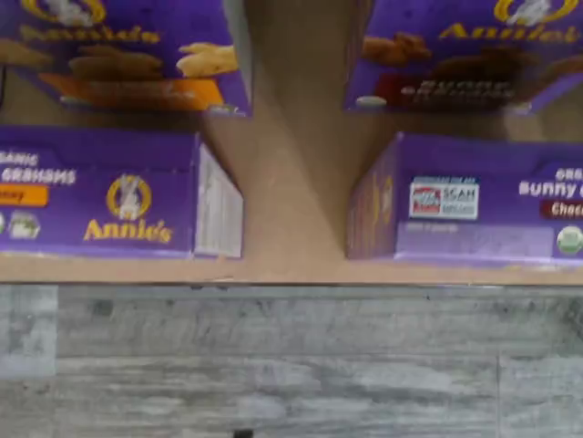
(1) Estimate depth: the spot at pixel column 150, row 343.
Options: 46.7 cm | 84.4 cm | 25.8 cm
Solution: 46.7 cm
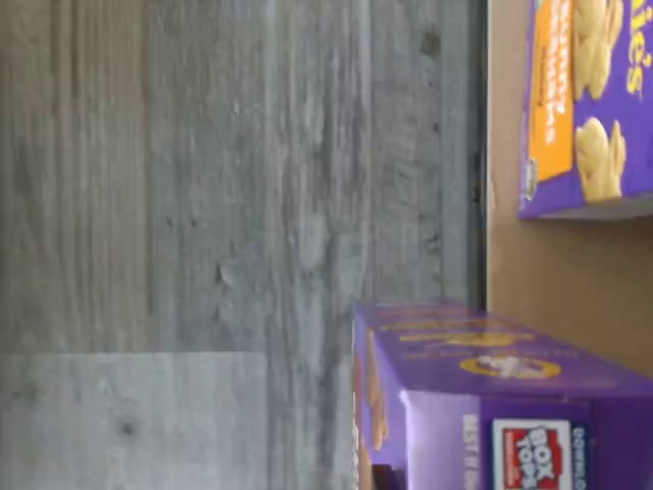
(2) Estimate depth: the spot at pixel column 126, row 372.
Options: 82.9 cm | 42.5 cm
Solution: 42.5 cm
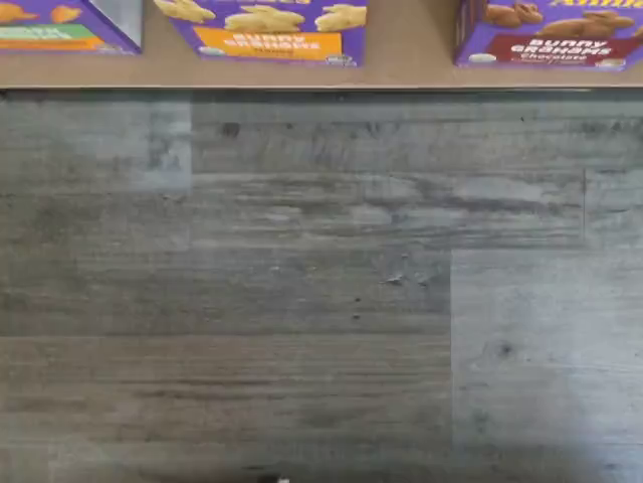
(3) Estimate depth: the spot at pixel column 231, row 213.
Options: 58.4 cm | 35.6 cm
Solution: 58.4 cm
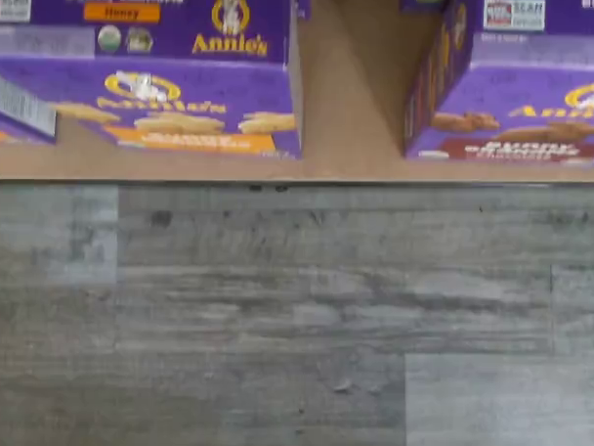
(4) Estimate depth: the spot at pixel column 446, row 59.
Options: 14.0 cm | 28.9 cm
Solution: 28.9 cm
